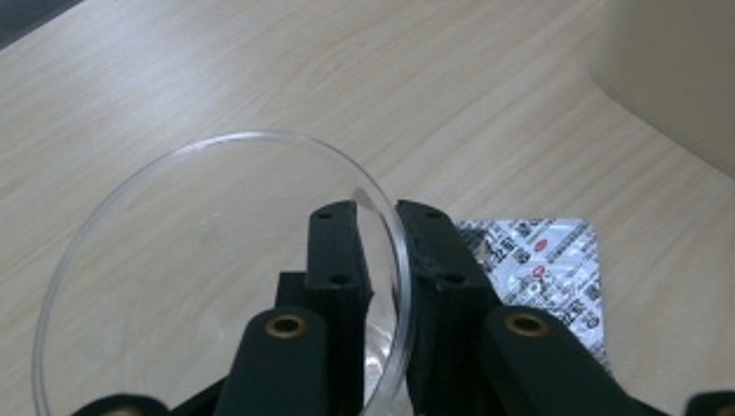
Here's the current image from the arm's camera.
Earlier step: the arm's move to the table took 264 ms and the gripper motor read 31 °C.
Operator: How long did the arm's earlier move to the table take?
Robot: The arm's move to the table took 264 ms.
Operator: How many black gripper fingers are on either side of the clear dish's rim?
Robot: Two
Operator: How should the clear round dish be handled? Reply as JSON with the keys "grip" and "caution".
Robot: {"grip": "pinch the rim between the fingers", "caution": "use gentle force and keep it level, as the clear wall may crack or slip"}
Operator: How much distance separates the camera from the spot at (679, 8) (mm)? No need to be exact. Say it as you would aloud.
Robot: One hundred sixty-two millimetres
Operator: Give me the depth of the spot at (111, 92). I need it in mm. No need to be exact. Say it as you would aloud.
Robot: Two hundred fifty-six millimetres
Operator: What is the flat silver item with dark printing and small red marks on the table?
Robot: A foil blister pack
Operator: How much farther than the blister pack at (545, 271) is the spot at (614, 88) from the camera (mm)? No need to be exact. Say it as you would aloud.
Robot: Forty-three millimetres
